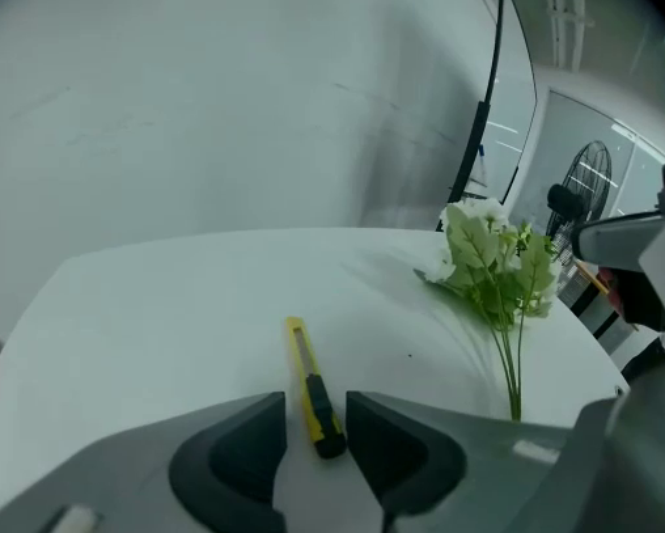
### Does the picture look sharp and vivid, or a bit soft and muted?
A bit soft and muted

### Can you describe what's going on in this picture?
A gripper with two dark fingers is positioned over a white table, pointing toward a yellow and black utility knife. A bunch of white flowers with green leaves lies to the right. Behind the table are a pale wall and, off to the right, a black fan.

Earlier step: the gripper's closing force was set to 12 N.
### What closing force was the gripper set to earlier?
The gripper's closing force was set to 12 N.

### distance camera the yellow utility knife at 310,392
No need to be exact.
As far as I can tell, the yellow utility knife at 310,392 is 4 inches from the camera.

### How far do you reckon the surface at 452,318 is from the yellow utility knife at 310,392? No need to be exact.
The estimated distance from the yellow utility knife at 310,392 to the surface at 452,318 is 7 inches.

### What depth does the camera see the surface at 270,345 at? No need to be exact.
The distance from the camera to the surface at 270,345 is 5 inches.

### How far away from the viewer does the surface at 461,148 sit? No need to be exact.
The surface at 461,148 has a depth from the camera of 42 inches.

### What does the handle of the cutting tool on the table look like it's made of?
It appears to be made of plastic.

